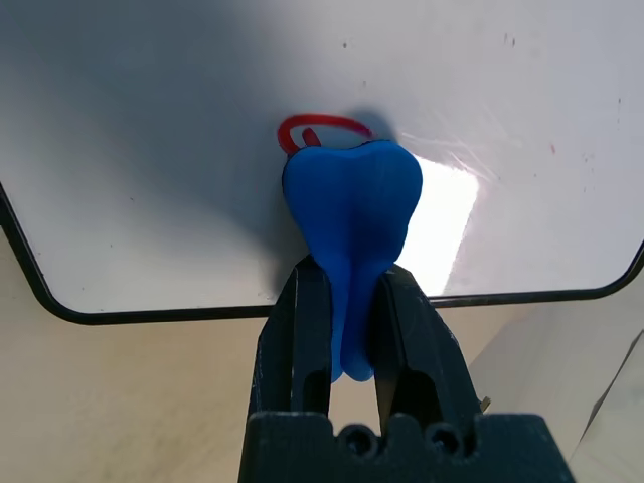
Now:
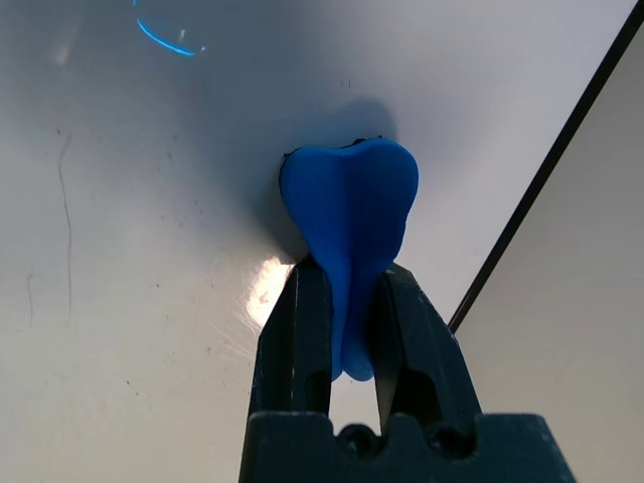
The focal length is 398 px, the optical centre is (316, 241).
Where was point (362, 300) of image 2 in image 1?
moved
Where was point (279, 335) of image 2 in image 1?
on the gripper
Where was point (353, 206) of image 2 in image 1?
moved
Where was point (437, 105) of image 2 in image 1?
out of view
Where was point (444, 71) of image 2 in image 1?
out of view
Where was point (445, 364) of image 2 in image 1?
on the gripper
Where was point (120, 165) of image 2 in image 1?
out of view
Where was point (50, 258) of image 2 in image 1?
out of view
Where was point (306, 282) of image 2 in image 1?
on the gripper
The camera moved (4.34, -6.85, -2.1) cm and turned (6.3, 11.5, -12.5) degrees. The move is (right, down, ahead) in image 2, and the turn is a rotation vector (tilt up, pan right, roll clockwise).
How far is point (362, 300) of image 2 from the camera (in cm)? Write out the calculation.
Same point in image 1: it moved, so can't triangulate
Depth by eye ≈ 11.0 cm
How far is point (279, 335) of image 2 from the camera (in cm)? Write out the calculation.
Same point in image 1: it moves with the camera, so can't triangulate
Depth by eye ≈ 8.7 cm
